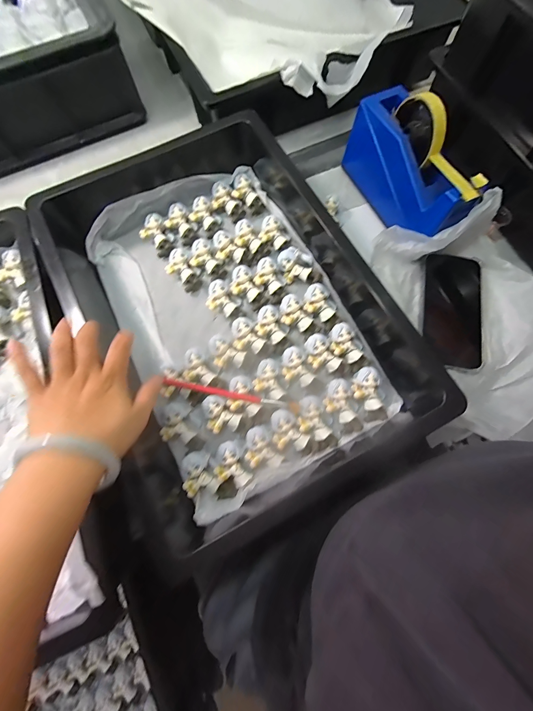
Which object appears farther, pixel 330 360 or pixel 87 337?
pixel 330 360

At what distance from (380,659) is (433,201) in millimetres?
420

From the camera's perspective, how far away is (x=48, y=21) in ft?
1.582

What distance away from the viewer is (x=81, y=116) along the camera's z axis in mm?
433

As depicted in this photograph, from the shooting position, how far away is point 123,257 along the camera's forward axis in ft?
1.328

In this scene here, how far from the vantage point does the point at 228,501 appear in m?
0.304

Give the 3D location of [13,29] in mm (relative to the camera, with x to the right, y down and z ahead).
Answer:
(-420, -541, 468)

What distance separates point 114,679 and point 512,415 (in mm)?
792

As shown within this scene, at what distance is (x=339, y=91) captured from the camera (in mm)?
400

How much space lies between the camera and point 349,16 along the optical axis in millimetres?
509

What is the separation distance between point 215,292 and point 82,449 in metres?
0.236

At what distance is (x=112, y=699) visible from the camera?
500 mm

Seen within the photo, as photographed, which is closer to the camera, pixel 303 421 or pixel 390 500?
pixel 390 500

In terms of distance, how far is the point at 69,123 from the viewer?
17.08 inches

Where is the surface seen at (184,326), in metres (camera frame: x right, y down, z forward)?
(-0.111, -0.039, 0.382)

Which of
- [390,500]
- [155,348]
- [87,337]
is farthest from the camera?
[155,348]

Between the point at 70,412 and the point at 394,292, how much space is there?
365mm

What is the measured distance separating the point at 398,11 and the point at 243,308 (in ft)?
2.041

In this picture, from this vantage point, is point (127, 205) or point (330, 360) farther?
point (127, 205)

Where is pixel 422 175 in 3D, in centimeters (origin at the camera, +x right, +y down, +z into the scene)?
(19.7, -22.8, 35.6)

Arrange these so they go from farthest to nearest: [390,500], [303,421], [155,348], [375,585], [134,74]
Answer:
[134,74], [155,348], [303,421], [390,500], [375,585]

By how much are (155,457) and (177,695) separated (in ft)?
1.903

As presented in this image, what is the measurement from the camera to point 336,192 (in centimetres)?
45.8
